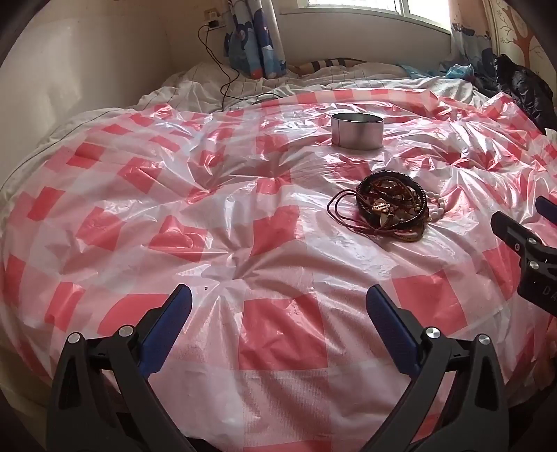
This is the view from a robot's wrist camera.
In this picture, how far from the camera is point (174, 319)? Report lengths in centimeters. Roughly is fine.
9 centimeters
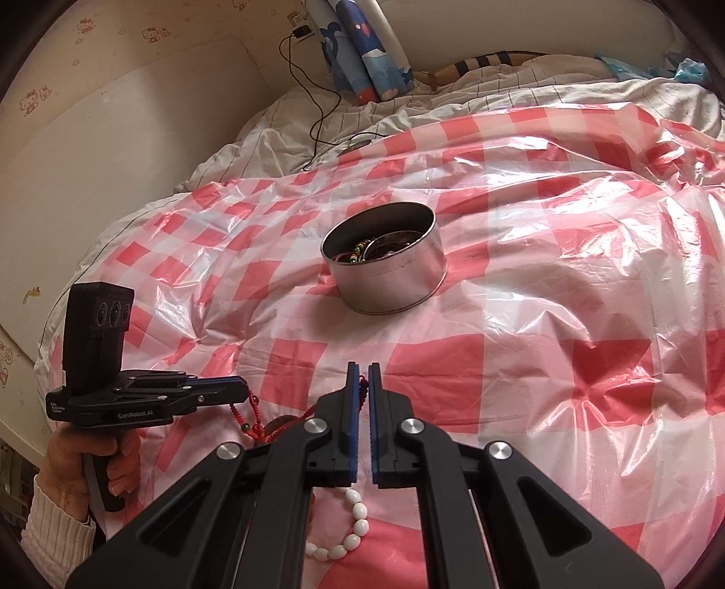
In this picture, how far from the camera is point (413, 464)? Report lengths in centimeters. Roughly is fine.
7 centimeters
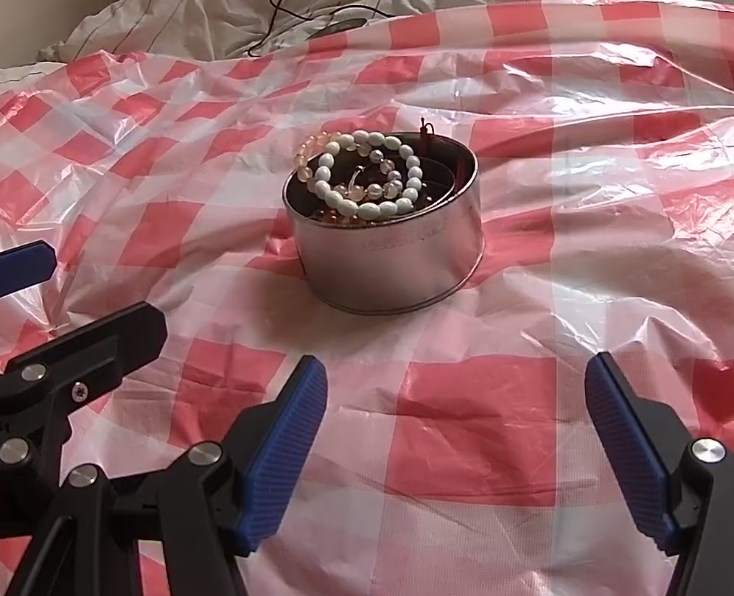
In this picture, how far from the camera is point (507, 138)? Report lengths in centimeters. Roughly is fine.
27 centimeters
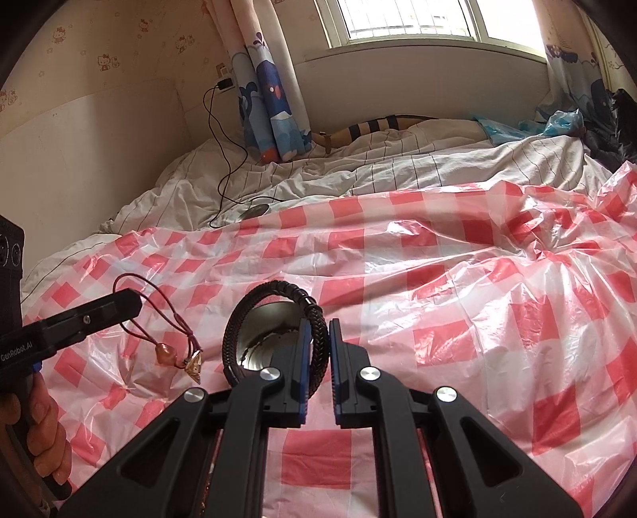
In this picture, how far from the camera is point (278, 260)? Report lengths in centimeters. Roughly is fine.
39 centimeters
